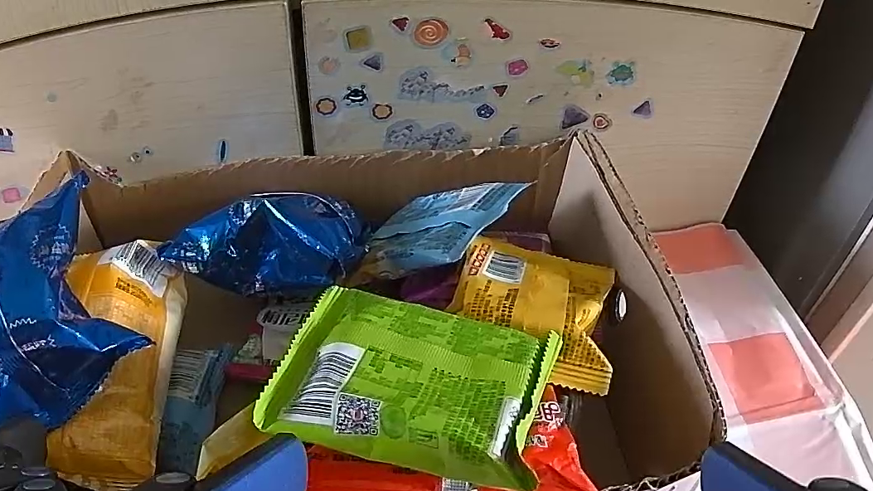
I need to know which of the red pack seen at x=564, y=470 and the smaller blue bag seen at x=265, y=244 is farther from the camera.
The smaller blue bag.
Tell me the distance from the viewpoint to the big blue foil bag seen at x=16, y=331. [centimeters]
Roughly 15.0 cm.
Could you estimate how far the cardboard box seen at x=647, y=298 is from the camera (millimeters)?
Roughly 253 mm.
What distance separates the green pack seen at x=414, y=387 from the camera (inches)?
Roughly 6.9 in.
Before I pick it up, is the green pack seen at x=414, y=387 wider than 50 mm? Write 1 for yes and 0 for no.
1
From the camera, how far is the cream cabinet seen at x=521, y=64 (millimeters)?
Roughly 287 mm.
